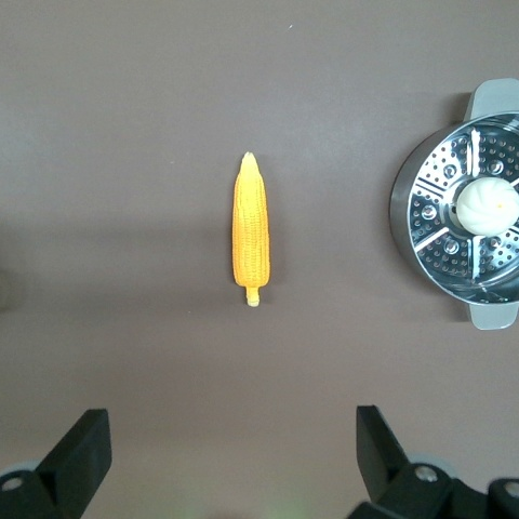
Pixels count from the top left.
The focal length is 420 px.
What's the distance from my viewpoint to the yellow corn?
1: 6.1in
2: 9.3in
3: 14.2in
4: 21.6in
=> 4
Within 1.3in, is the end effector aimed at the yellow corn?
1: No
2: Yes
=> 1
